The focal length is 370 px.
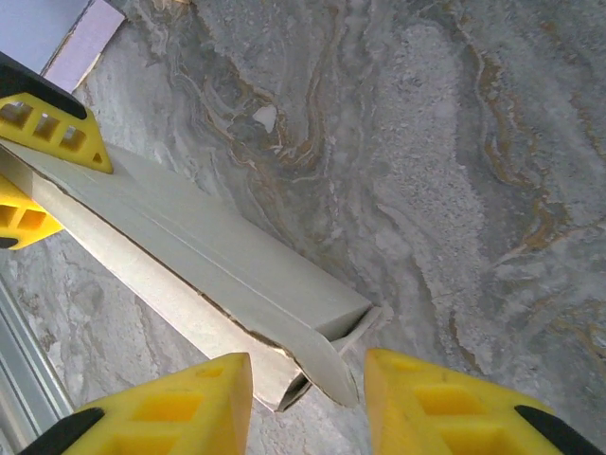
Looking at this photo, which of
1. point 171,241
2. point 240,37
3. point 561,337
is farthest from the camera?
point 240,37

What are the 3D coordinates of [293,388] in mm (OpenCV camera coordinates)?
(-4, 50, 116)

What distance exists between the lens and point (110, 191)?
167 mm

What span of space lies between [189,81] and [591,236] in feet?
0.999

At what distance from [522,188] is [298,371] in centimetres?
18.2

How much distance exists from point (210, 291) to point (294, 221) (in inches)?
5.67

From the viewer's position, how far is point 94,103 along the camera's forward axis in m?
0.345

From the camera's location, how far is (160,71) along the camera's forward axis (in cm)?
32.2

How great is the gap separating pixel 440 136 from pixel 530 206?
0.068 metres

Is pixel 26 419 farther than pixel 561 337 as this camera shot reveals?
Yes

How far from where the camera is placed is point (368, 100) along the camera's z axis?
25.5 centimetres

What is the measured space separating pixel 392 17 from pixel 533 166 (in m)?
0.138

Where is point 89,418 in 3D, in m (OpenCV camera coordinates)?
(-0.037, 0.032, 0.062)

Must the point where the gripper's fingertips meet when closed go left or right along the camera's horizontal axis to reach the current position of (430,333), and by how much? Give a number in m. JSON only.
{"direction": "right", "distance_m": 0.076}

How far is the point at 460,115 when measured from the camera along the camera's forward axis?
0.233 m

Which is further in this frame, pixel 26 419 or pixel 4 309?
pixel 4 309

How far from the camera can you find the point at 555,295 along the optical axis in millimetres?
206

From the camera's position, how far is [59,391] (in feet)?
1.061

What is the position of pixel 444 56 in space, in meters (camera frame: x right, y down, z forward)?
(0.092, -0.112, 0.241)

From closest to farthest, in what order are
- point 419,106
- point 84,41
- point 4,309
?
point 419,106
point 84,41
point 4,309

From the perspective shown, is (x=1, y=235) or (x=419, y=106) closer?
(x=1, y=235)

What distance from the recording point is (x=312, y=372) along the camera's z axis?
0.110m

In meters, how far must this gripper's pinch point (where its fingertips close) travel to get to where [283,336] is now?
0.025

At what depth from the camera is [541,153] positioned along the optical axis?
216 millimetres

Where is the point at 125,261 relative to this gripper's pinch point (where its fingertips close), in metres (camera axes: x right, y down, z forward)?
(-0.069, -0.023, 0.045)

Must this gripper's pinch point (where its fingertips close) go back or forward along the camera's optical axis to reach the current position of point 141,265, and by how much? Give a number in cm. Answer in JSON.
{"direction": "forward", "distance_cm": 4.1}

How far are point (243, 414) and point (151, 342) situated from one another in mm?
242
